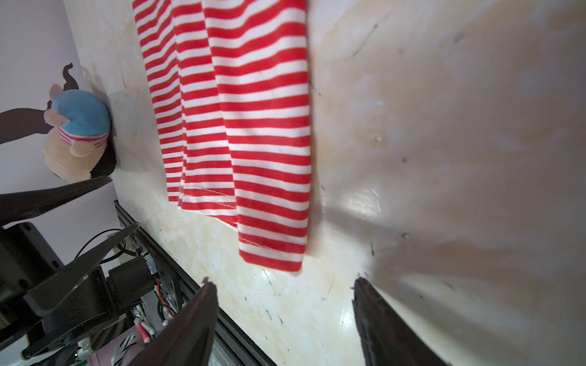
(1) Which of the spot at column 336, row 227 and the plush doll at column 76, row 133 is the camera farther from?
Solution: I'd go with the plush doll at column 76, row 133.
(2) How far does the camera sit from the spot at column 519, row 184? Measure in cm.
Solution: That's 6.2 centimeters.
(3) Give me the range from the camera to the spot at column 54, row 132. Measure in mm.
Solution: 363 millimeters.
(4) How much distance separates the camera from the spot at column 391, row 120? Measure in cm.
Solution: Looks like 8.1 centimeters.
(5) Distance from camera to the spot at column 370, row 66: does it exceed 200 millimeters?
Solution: Nope.
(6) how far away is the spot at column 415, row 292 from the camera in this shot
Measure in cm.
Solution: Somewhere near 9.0 centimeters.
